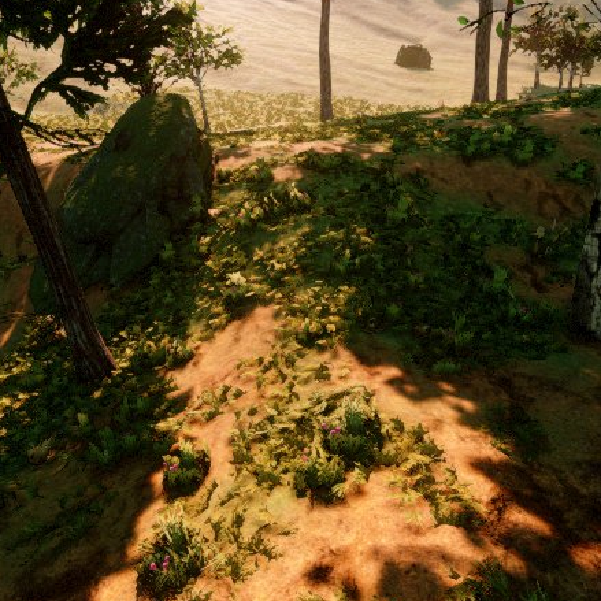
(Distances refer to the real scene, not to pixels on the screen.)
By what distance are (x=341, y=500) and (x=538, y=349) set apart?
4.33 metres

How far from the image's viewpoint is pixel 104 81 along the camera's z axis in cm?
718

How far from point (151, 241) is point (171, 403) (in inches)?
214

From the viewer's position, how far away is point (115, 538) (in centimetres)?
430

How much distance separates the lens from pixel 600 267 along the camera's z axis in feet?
22.5

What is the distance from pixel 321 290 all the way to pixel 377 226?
2.43m

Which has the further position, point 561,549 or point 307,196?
point 307,196

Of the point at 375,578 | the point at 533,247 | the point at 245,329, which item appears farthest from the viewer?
the point at 533,247

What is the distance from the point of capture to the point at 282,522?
13.1ft

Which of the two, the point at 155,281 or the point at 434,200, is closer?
the point at 155,281

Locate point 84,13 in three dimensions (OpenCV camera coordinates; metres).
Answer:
(-3.89, -5.14, 7.71)

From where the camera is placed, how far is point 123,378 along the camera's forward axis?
300 inches

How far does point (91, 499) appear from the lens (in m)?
4.92

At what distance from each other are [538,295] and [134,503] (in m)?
7.99

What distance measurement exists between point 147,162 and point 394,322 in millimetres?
7586

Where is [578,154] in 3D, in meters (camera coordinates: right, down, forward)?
(7.41, -3.93, 12.36)

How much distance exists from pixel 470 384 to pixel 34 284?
10.8 m

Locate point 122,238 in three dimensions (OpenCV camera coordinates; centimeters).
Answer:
(-452, -155, 1083)

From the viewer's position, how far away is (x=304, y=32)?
7228 centimetres

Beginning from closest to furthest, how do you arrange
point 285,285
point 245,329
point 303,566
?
point 303,566 < point 245,329 < point 285,285

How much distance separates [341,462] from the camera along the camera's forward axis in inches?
180

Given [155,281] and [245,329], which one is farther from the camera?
[155,281]

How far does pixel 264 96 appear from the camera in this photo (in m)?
35.3
